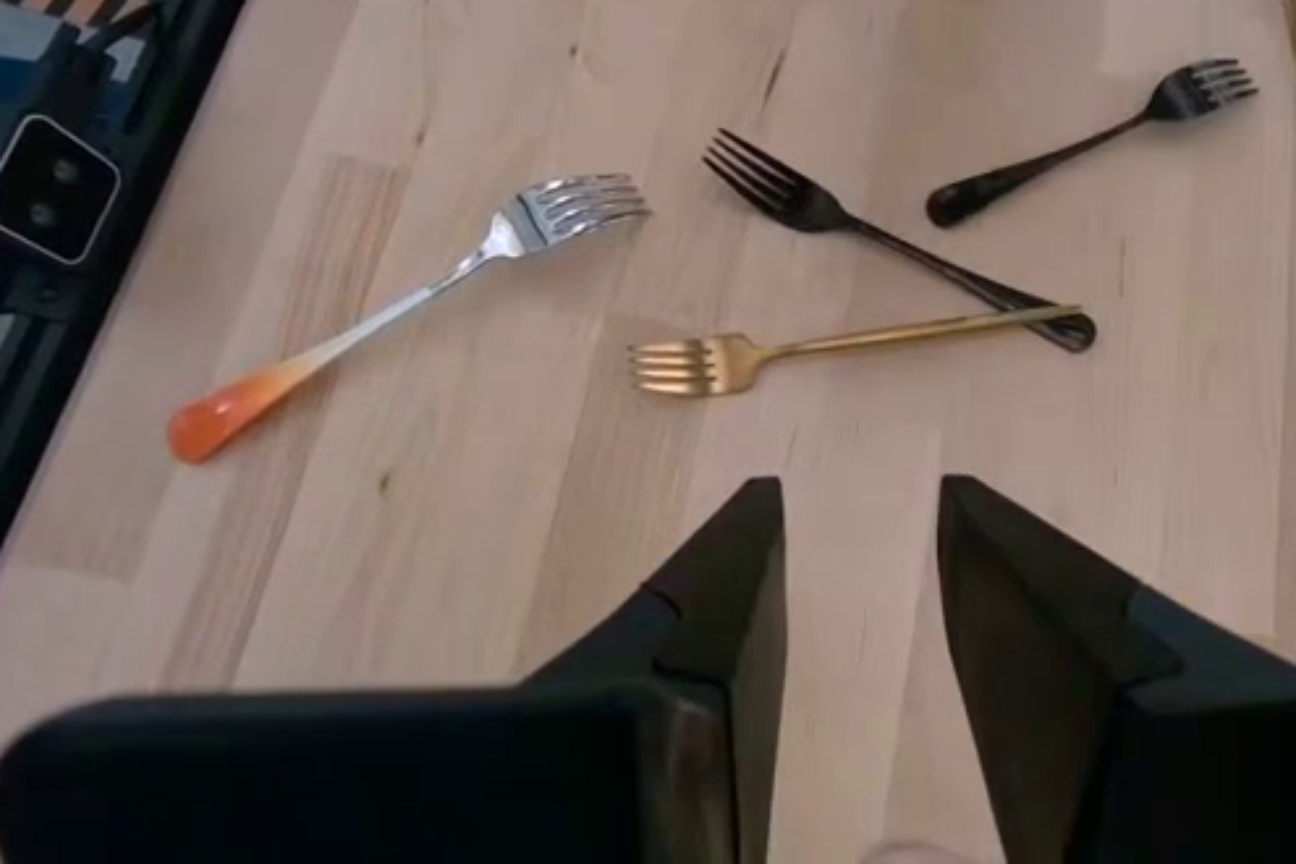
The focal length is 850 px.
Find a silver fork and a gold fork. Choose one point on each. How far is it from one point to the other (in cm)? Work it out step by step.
Silver fork: pixel (564, 208), depth ≈ 32.9 cm
Gold fork: pixel (705, 365), depth ≈ 33.7 cm
Offset across the image ≈ 8.2 cm
Depth offset = 33.7 - 32.9 = 0.8 cm
Straight-line distance = √(offset across the image² + depth offset²) = √(8.2² + 0.8²) = 8.2 cm
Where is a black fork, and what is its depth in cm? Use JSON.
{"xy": [1210, 82], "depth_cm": 38.1}
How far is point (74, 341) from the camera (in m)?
0.323
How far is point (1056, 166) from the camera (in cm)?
37.6
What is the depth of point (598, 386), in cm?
33.5
